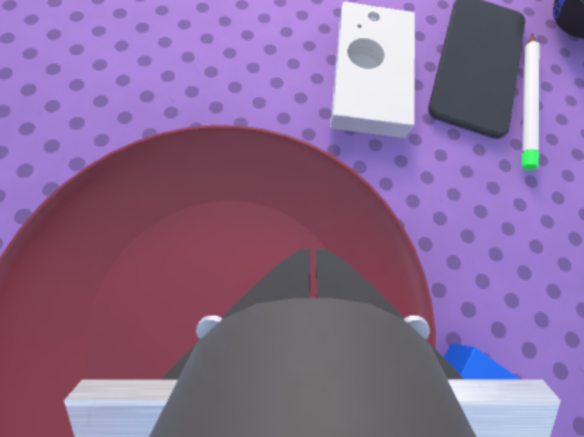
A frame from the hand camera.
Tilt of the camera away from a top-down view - 17 degrees
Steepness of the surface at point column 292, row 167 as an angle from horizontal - 29 degrees
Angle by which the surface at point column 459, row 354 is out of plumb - 0 degrees
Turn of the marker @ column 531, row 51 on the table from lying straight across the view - 77 degrees
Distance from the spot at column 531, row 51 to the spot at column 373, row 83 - 165 mm
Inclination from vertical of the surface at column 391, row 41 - 90 degrees
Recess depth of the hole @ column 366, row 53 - 18 mm
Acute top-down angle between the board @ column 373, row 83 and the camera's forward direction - 2 degrees
